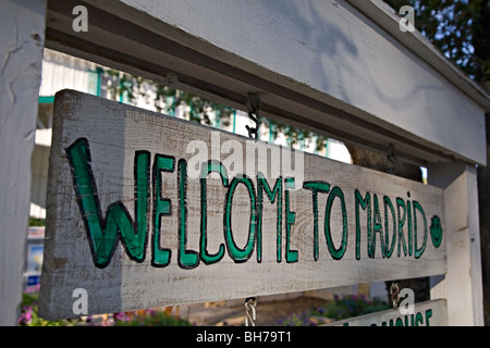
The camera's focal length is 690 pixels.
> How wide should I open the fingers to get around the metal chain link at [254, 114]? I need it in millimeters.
I'd put it at 26 millimeters.
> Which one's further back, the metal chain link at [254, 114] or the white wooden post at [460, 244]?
I'd go with the white wooden post.
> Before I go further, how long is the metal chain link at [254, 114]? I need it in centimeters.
I'd guess 10.7 centimeters.
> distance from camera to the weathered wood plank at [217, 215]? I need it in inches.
Maybe 58.1 inches.
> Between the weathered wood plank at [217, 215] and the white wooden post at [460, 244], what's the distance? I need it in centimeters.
Looks like 111.7 centimeters.
